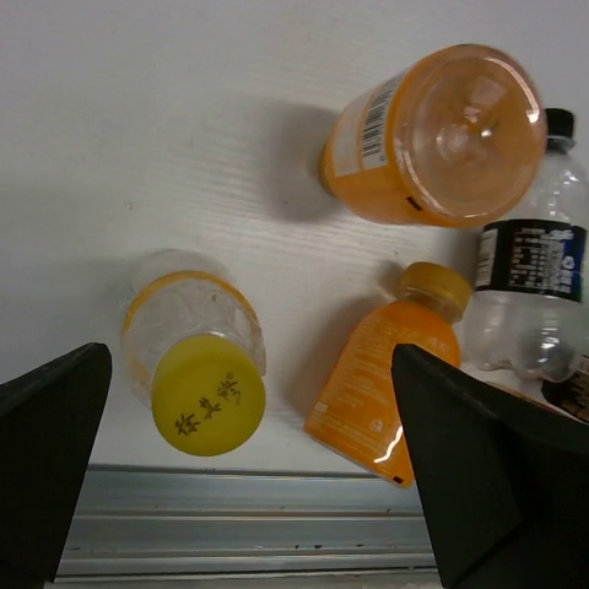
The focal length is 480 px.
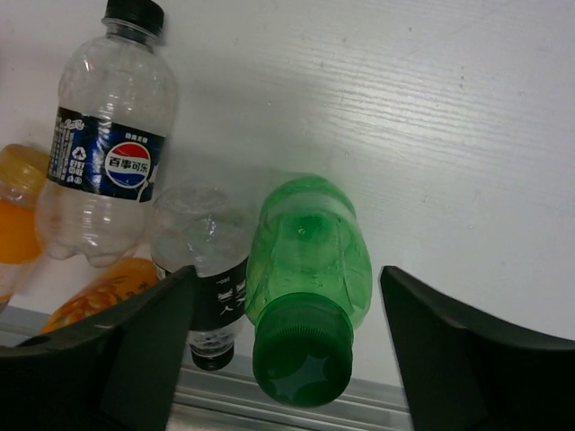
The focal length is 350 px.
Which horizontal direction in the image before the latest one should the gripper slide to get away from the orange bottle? left
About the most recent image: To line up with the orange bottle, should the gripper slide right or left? left
